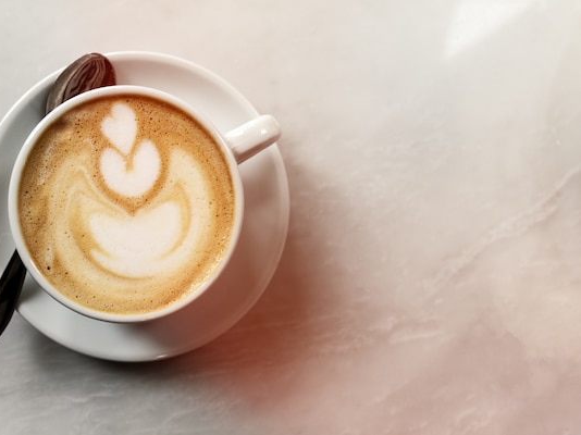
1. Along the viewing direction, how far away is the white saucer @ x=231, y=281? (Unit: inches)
About 18.0 inches.
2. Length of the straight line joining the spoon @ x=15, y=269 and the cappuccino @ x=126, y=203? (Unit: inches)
About 2.5 inches.
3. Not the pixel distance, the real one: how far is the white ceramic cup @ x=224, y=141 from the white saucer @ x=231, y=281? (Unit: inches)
About 2.9 inches.
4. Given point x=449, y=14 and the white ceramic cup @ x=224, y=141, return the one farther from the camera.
Point x=449, y=14.
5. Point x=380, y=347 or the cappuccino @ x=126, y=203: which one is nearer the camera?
The cappuccino @ x=126, y=203.
